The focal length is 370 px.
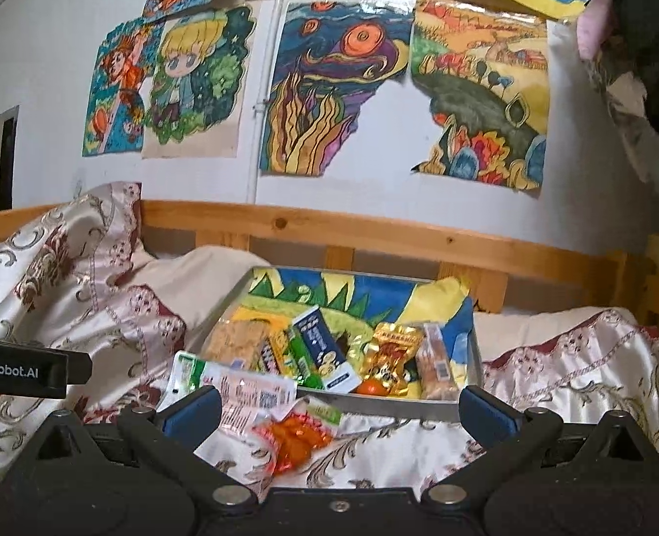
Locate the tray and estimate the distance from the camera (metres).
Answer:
(376,406), 0.364 metres

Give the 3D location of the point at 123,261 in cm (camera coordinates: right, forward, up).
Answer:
(-34.2, 54.3, 1.6)

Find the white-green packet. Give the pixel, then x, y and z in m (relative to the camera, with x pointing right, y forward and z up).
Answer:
[233, 394], at (-0.107, 0.379, -0.137)

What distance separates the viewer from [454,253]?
558mm

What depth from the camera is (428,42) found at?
22.22 inches

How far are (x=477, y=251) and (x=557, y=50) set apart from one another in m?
0.435

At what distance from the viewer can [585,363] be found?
1.133 feet

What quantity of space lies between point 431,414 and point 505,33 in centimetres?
65.7

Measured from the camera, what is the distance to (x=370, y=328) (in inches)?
20.12

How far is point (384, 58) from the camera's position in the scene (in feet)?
1.943

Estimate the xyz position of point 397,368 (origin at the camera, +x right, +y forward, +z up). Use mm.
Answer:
(79, 411, -116)

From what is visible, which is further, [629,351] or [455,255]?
[455,255]

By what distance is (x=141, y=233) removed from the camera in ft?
2.297

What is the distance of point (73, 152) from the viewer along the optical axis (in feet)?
2.651

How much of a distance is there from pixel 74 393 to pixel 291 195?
19.68 inches

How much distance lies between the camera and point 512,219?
0.588 meters

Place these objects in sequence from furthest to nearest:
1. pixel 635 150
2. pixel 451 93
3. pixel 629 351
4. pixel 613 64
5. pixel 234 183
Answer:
pixel 234 183 > pixel 451 93 > pixel 635 150 > pixel 613 64 > pixel 629 351

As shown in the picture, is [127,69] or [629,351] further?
[127,69]

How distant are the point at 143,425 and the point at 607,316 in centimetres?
49.1
